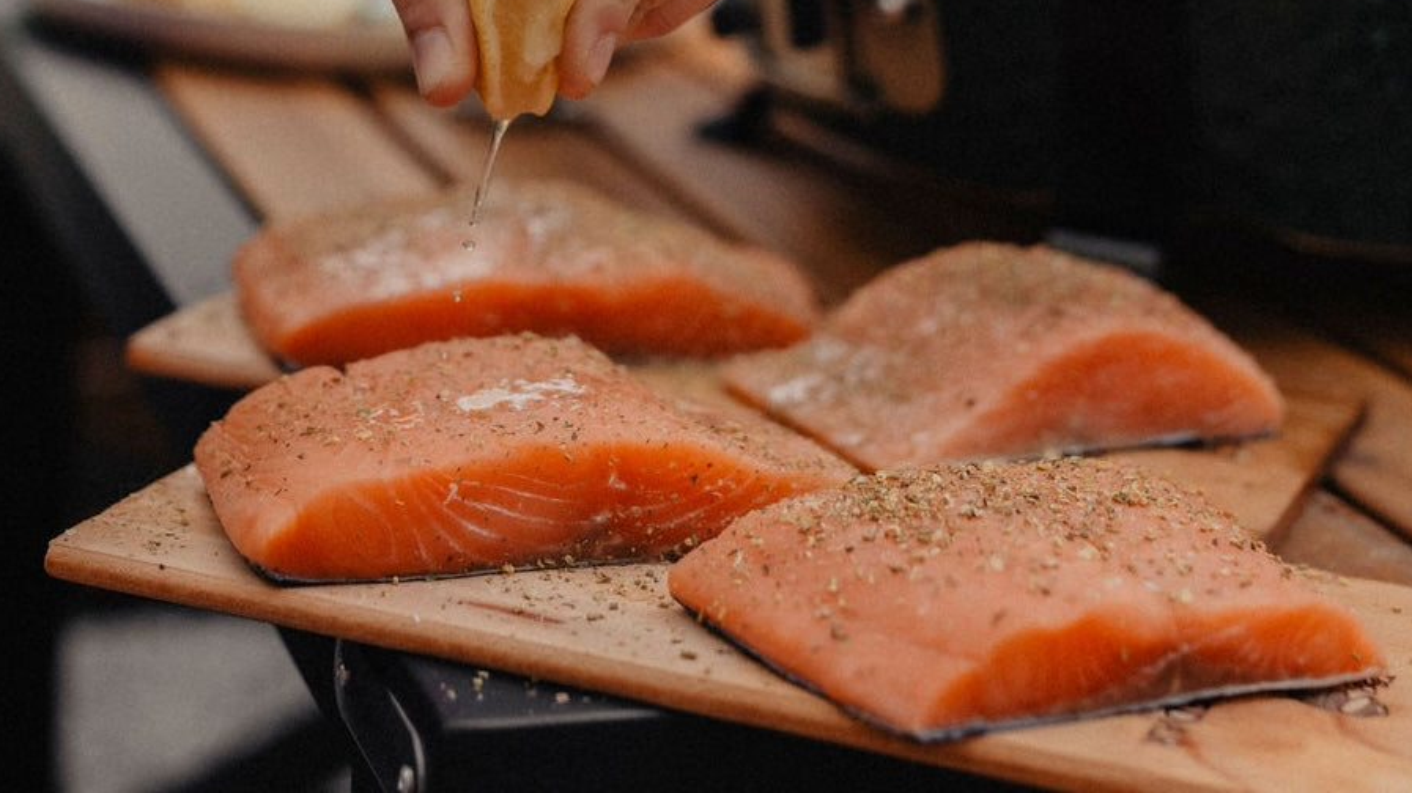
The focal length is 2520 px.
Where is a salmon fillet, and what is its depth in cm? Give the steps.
Position in the image: (1016, 598)
Opposite edges: (669, 579), (1362, 630)
Size in the image = √((1362 - 669)² + (630 - 579)²) = 695 px
Real size ≈ 13.2 cm
Depth = focal length × real size / size in the image = 2520 × 13.2 / 695 = 47.9 cm
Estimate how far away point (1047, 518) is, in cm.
49.6
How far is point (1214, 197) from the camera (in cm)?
68.1
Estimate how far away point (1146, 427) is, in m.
0.62
